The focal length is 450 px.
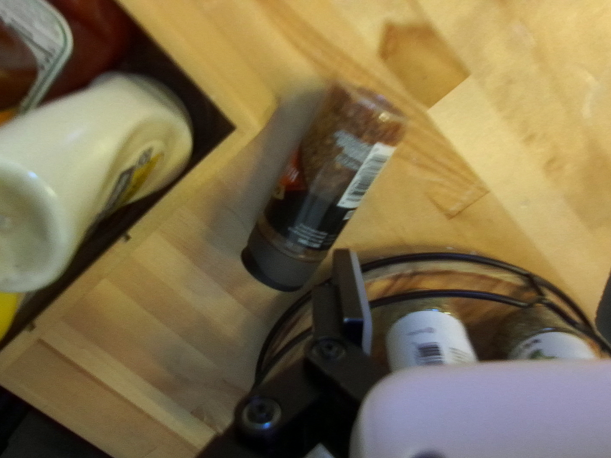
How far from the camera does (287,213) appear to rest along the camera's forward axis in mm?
227

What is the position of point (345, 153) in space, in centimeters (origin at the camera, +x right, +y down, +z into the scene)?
(1.8, -3.5, 20.7)

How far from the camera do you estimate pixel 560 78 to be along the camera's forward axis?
22.7cm

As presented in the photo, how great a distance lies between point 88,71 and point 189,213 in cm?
10.5

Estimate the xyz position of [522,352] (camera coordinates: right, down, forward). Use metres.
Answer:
(0.116, 0.066, 0.239)

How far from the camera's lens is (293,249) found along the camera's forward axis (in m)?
0.232

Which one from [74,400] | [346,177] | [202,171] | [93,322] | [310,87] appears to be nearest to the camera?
[202,171]

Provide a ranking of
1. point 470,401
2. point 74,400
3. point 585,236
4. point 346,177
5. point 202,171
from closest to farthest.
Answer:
1. point 470,401
2. point 202,171
3. point 346,177
4. point 585,236
5. point 74,400

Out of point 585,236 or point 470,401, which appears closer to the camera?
point 470,401

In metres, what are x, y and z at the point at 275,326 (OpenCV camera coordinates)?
(-0.019, 0.063, 0.286)

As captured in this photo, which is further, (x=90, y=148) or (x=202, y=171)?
(x=202, y=171)

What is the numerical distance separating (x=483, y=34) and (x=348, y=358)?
0.188 m

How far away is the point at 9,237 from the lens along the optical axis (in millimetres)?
116

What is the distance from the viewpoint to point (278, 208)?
9.07 inches

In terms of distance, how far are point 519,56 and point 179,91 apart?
16.7 cm

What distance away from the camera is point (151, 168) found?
0.179m

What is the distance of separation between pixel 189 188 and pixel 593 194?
22.0 centimetres

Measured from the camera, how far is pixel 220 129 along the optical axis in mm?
198

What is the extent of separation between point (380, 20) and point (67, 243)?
7.04 inches

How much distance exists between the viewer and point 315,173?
0.216m

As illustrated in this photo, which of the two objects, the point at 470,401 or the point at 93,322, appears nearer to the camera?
the point at 470,401

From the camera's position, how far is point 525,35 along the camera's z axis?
22.0 cm

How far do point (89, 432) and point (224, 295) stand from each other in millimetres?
197
